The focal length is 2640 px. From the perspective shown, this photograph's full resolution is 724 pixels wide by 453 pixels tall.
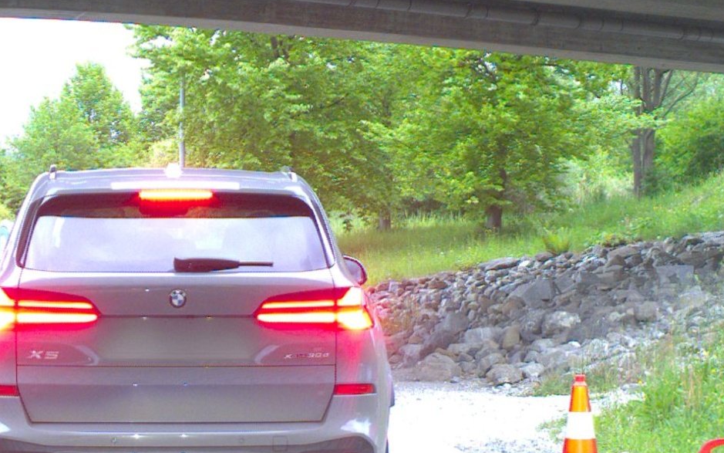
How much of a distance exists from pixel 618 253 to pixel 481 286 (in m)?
3.79

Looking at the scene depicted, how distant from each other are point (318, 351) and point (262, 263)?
62 centimetres

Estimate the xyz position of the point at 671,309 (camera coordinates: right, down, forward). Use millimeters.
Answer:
(3371, 887, 28742)

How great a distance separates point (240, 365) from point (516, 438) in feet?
29.0

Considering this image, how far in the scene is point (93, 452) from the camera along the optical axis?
36.6 ft

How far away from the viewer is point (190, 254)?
11558 millimetres

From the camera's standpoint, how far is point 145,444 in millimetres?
11063

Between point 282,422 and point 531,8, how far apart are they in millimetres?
27189

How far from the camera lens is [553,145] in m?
49.4

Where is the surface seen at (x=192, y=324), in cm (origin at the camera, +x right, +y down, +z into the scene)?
(-72, 42, 1124)

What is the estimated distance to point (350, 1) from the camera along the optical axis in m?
36.5

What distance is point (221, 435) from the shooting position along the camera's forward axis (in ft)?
36.8

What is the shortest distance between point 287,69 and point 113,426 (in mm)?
38807

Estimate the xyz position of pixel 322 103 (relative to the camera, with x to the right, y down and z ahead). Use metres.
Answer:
(-0.78, -2.43, 52.47)

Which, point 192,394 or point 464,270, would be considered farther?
point 464,270

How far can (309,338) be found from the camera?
37.2 feet

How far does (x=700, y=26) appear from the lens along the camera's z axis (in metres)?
39.7

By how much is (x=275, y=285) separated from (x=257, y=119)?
131 ft

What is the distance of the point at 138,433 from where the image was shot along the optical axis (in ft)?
36.8
